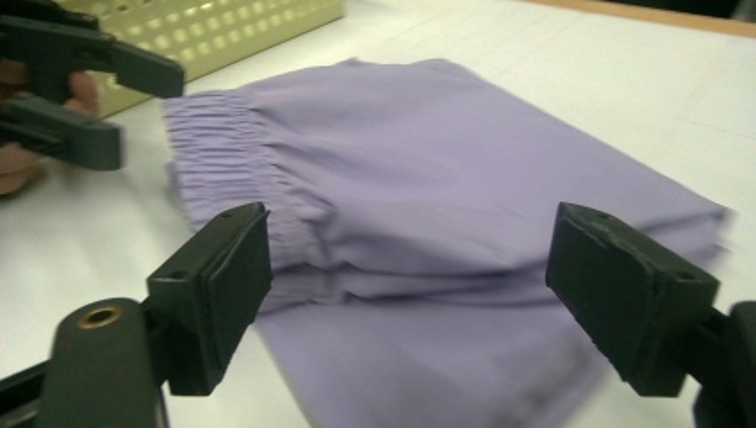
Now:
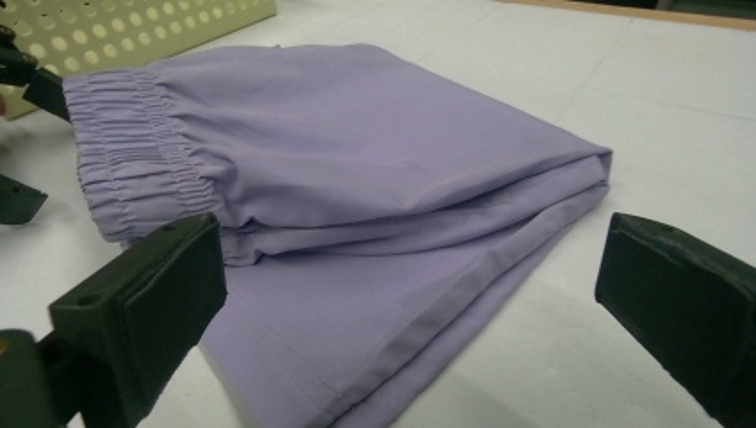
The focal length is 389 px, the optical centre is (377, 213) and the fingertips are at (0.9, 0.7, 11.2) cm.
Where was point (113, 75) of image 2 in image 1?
[208, 99]
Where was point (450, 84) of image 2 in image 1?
[538, 113]
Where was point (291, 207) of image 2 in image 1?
[386, 253]
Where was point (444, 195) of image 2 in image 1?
[547, 251]
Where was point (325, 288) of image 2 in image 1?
[416, 337]
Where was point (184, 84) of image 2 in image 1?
[275, 110]
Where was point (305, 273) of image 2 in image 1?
[394, 319]
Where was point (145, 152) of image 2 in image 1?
[241, 184]
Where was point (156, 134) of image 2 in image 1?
[249, 164]
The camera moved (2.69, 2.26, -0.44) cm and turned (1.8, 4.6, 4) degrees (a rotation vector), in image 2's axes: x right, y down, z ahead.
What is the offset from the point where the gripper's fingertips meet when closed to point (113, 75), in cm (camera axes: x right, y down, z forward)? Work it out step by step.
Same point in image 1: (208, 99)
Lens distortion: small
With the camera's turn undone = (208, 99) rotated by (-1.8, -4.6, -4) degrees = (164, 121)
Shift in x = 164 - 113 = 51 px
Pixels from centre = 164 - 377 = -213 px
Depth = (focal length · move right - pixels from centre · move ahead) / shift = (389 · 2.69 - (-213) · (-0.44)) / 51 = (1046.41 - 93.72) / 51 = 952.69 / 51 = 18.7 cm
Right of the camera = (x - centre x) · depth / focal length = (113 - 377) · 18.7 / 389 = -12.7 cm
Down from the camera = (y - centre y) · depth / focal length = (75 - 213) · 18.7 / 389 = -6.6 cm
From the fingertips = (right, down, depth) - fingertips = (-12.7, -6.6, 18.7) - (0.9, 0.7, 11.2) = (-13.6, -7.3, 7.5) cm
Between the fingers? no
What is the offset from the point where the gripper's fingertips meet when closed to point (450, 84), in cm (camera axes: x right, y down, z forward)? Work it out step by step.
Same point in image 1: (538, 113)
Lens distortion: small
With the camera's turn undone = (538, 113) rotated by (-1.8, -4.6, -4) degrees = (495, 119)
Shift in x = 495 - 450 = 45 px
Pixels from centre = 495 - 377 = 118 px
Depth = (focal length · move right - pixels from centre · move ahead) / shift = (389 · 2.69 - 118 · (-0.44)) / 45 = (1046.41 - (-51.92)) / 45 = 1098.33 / 45 = 24.4 cm
Right of the camera = (x - centre x) · depth / focal length = (450 - 377) · 24.4 / 389 = 4.6 cm
Down from the camera = (y - centre y) · depth / focal length = (84 - 213) · 24.4 / 389 = -8.1 cm
From the fingertips = (right, down, depth) - fingertips = (4.6, -8.1, 24.4) - (0.9, 0.7, 11.2) = (3.7, -8.8, 13.2) cm
Between the fingers? no
